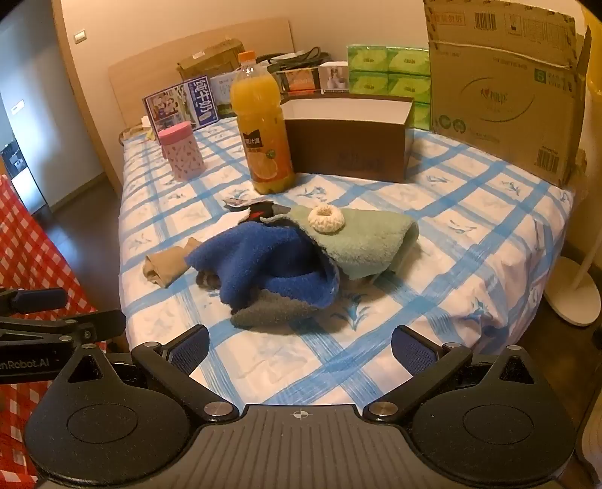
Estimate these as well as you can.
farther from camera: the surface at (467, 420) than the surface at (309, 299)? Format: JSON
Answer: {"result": false}
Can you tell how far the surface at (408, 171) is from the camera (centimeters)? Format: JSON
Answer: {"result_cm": 52.2}
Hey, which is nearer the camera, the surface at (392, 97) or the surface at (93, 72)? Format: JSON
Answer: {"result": "surface at (392, 97)"}
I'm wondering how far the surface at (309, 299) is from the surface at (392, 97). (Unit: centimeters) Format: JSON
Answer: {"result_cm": 56.9}
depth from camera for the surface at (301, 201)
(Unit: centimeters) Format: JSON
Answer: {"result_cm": 48.3}
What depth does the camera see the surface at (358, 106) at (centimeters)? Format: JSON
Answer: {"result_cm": 62.9}
